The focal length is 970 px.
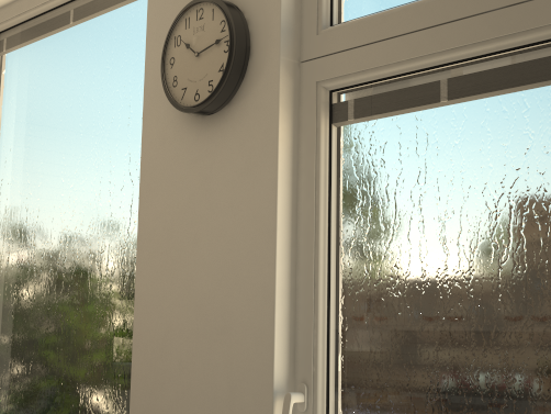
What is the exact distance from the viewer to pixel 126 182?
3621 mm

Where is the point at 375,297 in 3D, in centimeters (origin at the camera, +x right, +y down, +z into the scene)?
(27, 24, 261)

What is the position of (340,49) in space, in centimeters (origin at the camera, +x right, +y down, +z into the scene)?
(19, -45, 275)

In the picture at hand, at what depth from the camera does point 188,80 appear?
3.00 meters

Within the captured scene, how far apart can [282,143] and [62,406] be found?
1609mm

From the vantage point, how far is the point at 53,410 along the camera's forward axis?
3.82 m

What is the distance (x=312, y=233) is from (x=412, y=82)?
51 cm

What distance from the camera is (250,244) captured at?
2.82 meters

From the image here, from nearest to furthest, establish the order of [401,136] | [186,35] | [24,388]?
[401,136] → [186,35] → [24,388]

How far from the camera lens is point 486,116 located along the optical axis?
7.90 feet

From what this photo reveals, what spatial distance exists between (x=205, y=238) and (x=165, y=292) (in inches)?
9.9

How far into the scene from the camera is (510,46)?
2.37 meters

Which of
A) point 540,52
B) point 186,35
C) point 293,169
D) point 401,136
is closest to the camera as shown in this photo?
point 540,52

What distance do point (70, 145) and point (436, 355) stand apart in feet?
6.68

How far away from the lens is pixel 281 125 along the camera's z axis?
9.16ft

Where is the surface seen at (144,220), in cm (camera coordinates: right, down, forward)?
(-43, 4, 321)

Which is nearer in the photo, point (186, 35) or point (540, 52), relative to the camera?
point (540, 52)

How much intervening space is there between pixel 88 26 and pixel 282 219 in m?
1.62

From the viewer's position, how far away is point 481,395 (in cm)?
234

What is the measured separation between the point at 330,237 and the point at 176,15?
98 centimetres

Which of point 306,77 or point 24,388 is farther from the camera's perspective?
point 24,388

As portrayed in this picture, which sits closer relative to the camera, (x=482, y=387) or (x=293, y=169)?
(x=482, y=387)

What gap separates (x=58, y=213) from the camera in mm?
3949
